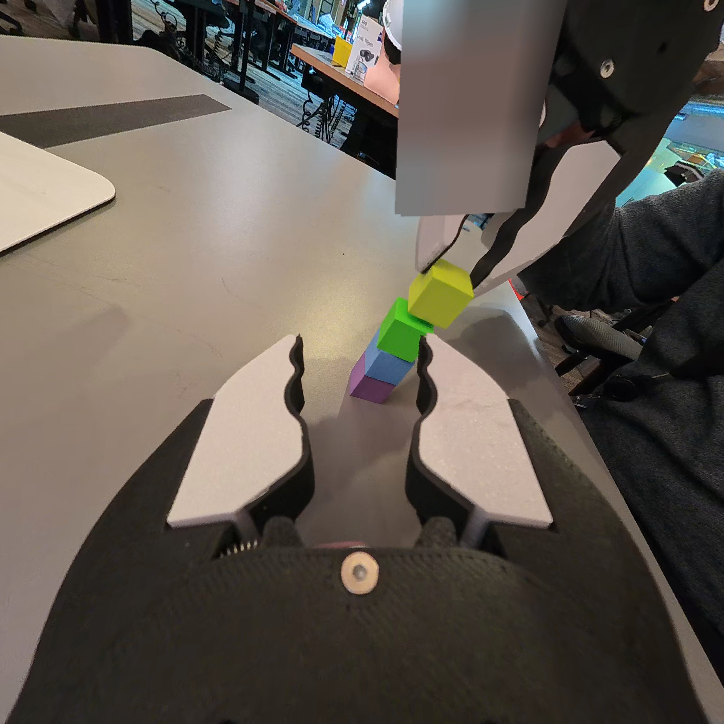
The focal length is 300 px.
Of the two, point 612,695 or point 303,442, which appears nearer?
point 612,695

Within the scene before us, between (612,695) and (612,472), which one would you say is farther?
(612,472)

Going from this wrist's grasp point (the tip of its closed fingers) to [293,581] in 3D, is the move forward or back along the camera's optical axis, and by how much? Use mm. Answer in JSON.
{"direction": "back", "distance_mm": 95}

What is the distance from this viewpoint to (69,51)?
0.403 meters

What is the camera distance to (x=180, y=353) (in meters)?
0.186

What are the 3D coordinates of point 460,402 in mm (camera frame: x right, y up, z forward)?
(29, -12, 89)

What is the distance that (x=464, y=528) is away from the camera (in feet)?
0.211

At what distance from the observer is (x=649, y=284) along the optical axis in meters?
0.364

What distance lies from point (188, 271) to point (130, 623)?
0.781 feet

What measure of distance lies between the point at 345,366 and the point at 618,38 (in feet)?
0.692

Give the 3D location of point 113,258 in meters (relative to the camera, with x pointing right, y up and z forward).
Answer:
(-0.173, 0.072, 0.211)

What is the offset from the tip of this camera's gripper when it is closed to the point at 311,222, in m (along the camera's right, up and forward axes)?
(-0.063, 0.164, 0.236)

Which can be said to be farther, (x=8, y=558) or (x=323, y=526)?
(x=323, y=526)

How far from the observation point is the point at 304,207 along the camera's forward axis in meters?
0.397

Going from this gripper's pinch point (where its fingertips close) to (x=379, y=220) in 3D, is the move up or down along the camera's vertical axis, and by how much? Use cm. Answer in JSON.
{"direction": "up", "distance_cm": 21.5}

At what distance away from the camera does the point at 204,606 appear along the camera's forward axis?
45mm

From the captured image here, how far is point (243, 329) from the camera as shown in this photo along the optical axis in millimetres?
220

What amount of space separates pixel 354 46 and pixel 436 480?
2.134m

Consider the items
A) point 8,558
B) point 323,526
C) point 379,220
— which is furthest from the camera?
point 379,220

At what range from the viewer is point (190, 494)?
6.4cm

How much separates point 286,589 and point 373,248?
40.3 cm

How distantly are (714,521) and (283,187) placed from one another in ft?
1.859

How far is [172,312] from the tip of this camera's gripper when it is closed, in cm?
14.2

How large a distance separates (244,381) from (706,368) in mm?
411

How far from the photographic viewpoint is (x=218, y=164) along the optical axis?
373 mm

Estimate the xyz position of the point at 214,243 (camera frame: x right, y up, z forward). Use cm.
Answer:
(-13.1, 10.5, 27.0)

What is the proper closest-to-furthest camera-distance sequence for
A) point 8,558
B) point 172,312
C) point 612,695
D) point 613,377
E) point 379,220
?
point 612,695 → point 8,558 → point 172,312 → point 613,377 → point 379,220
